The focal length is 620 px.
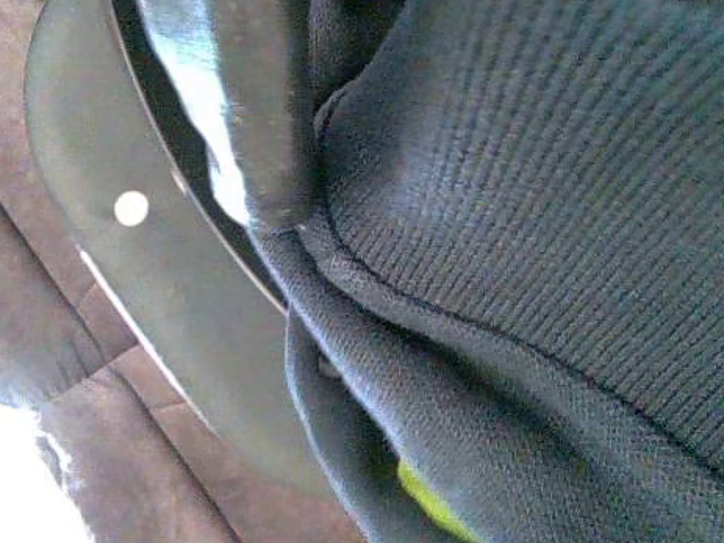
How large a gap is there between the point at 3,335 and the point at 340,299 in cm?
100.3

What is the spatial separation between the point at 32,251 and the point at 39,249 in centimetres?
1.3

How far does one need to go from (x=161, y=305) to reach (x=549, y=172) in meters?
0.351

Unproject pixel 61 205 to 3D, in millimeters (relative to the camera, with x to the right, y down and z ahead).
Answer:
(-189, -42, 385)

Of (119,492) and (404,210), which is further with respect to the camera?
(119,492)

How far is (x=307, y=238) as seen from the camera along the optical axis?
0.091m

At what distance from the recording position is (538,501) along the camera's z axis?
85 mm

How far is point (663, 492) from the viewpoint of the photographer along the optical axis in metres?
0.076

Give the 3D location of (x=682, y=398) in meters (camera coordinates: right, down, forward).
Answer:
(0.037, 0.015, 0.073)

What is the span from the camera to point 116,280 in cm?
38.8

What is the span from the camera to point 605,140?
0.207 ft

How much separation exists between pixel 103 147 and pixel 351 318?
0.329 metres

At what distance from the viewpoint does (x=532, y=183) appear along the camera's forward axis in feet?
0.225

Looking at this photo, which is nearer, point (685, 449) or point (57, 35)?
point (685, 449)

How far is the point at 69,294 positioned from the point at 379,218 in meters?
0.963

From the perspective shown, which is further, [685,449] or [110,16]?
[110,16]

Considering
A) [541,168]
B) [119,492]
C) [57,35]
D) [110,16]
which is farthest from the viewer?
[119,492]

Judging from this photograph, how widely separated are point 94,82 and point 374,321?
0.340 m

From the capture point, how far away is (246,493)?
964 millimetres

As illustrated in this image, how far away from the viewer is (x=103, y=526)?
3.218 ft

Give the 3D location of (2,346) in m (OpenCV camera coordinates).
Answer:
(-0.551, 0.115, 0.938)

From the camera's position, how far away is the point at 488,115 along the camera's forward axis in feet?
0.214

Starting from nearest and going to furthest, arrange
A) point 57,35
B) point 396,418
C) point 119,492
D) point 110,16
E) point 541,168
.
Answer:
point 541,168, point 396,418, point 110,16, point 57,35, point 119,492
